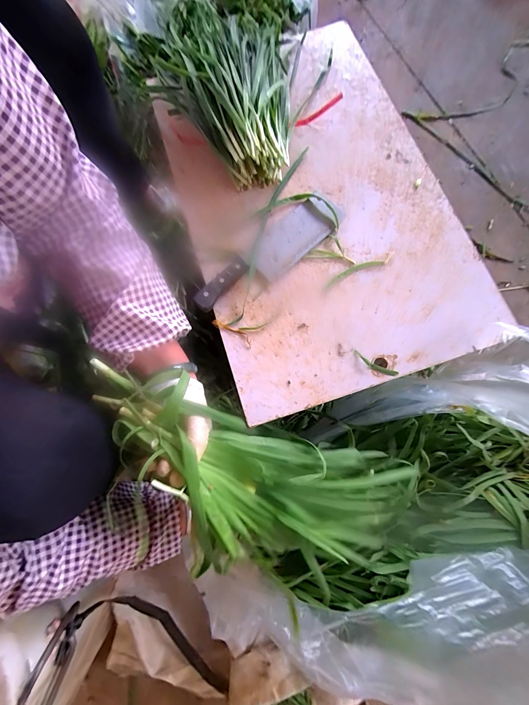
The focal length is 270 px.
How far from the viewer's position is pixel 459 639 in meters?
0.291

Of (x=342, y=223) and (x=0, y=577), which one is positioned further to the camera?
(x=342, y=223)

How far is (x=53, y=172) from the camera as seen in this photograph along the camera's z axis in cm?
24.8

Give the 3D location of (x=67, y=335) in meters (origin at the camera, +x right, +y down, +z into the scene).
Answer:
(-0.337, -0.031, 0.468)

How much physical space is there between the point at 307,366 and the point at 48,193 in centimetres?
33.7

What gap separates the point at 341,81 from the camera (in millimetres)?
470

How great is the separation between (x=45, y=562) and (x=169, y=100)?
0.711 meters

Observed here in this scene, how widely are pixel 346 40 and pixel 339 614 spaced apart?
0.897 m

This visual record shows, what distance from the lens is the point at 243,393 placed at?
1.249ft

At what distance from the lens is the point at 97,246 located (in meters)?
0.311

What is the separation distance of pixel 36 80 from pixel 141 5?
2.244ft

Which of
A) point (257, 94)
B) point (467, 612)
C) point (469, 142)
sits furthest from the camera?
point (469, 142)

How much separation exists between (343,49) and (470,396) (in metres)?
0.655

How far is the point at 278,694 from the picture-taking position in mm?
494

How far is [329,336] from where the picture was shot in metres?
0.389

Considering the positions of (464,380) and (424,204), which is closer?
(464,380)

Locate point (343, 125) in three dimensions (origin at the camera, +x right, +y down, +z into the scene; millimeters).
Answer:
(136, -391, 452)

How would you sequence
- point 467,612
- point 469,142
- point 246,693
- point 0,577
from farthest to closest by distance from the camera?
point 469,142, point 246,693, point 467,612, point 0,577

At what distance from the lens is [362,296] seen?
0.399 metres

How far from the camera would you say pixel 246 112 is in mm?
376

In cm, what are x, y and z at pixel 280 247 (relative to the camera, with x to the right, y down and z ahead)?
(2.5, -16.4, 41.4)

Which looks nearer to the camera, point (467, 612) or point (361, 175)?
point (467, 612)

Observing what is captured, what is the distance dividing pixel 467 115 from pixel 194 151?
2.942 feet
